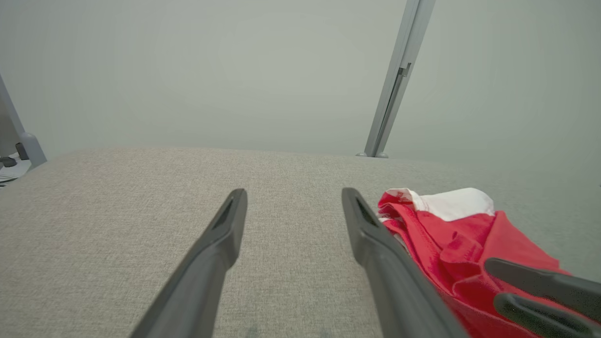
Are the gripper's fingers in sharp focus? No, they look blurry.
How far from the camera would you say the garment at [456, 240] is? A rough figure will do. 6 inches
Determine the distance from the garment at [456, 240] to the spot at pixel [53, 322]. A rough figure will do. 11 inches
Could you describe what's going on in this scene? Dark gripper fingers reach over a flat, speckled beige-grey surface with a crumpled red and white piece of fabric on the right. Behind it is a plain pale greenish-grey backdrop with a slanted metal post.
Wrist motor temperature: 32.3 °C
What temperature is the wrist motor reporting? The wrist motor is reporting 32.3 °C.
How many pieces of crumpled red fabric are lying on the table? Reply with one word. One
